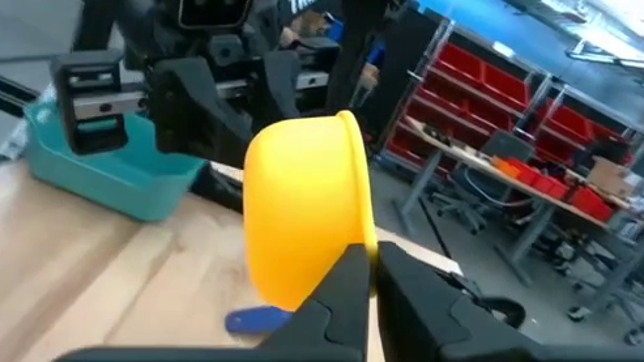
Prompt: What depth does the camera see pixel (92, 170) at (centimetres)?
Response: 48.3cm

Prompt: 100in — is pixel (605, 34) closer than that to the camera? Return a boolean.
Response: false

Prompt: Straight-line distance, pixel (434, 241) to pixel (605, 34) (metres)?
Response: 2.749m

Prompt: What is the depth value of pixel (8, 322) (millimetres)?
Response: 324mm

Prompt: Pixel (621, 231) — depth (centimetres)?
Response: 311.8cm

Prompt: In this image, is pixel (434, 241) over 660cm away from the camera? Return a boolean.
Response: false

